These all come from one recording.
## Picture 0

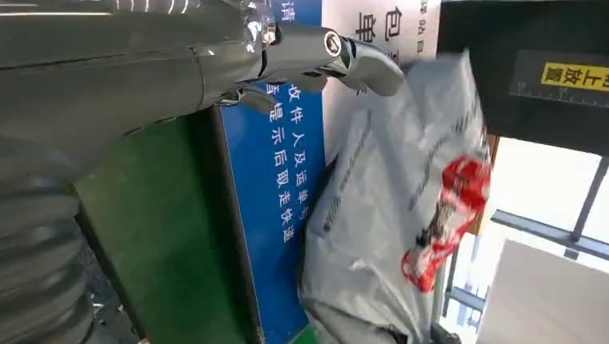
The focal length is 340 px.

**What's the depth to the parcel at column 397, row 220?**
~25.5cm

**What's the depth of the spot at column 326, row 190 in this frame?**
~25.7cm

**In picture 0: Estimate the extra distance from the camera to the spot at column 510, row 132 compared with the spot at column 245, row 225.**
~11.8cm

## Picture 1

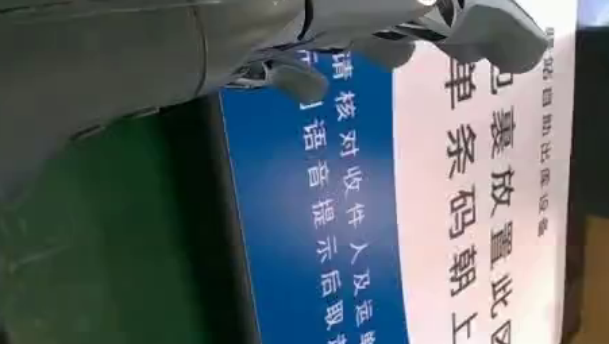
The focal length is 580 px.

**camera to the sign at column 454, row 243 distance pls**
~29.3cm

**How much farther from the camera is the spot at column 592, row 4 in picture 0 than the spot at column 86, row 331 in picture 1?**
5.4cm

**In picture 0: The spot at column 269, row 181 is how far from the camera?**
~21.8cm

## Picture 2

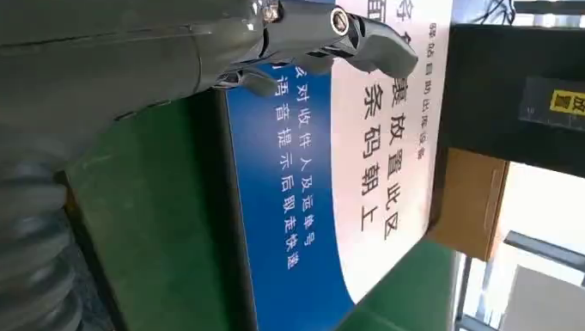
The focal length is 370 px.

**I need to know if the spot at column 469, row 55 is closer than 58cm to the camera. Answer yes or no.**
Yes

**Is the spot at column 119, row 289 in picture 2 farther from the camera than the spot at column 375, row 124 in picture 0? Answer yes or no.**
No

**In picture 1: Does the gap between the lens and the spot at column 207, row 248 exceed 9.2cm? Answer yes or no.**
Yes

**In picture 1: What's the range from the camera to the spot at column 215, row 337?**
~23.8cm

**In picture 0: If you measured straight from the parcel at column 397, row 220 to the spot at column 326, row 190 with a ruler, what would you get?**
~5.8cm

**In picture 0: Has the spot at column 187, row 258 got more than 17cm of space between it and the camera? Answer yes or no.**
Yes

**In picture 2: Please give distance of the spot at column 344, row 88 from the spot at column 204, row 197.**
~11.7cm

